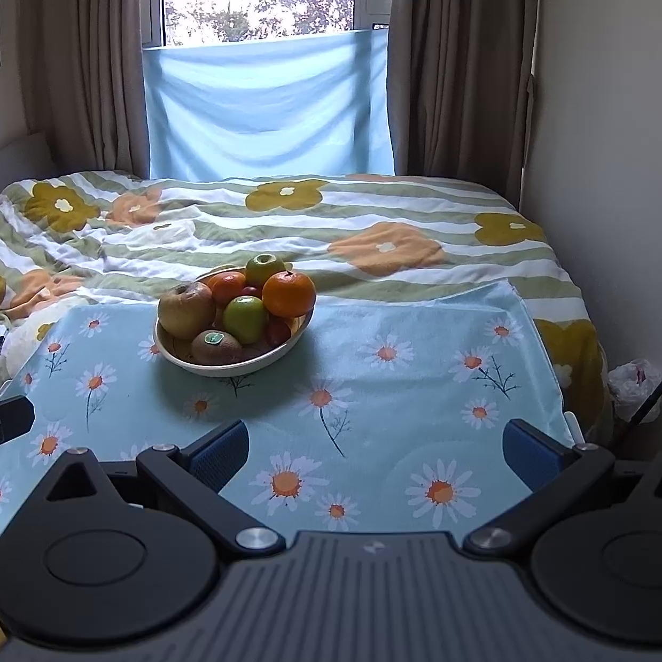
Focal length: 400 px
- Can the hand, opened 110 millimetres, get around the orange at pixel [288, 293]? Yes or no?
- yes
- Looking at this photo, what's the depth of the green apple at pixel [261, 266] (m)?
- 0.477 metres
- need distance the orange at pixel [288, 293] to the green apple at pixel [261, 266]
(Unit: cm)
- 7.1 centimetres
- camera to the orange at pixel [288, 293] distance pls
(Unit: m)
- 0.435 metres
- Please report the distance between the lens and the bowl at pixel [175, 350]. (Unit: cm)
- 43.2 centimetres
